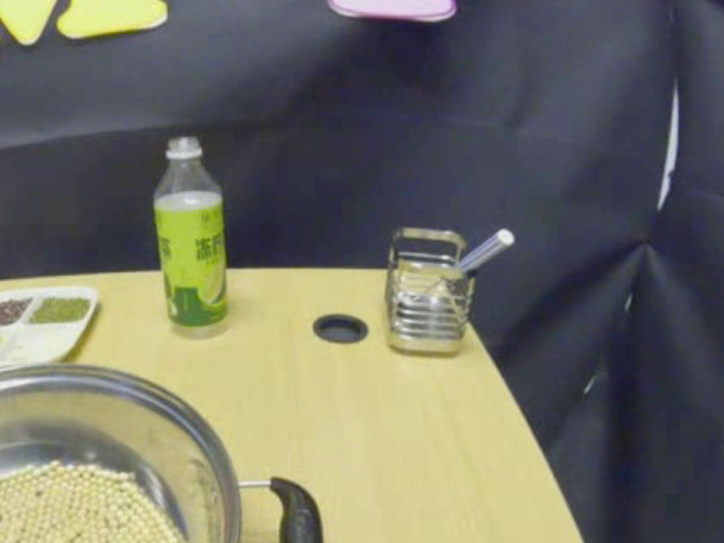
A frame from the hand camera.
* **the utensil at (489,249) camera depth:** 46.6 cm.
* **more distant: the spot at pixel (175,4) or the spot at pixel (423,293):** The spot at pixel (175,4).
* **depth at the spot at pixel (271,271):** 68.6 cm.
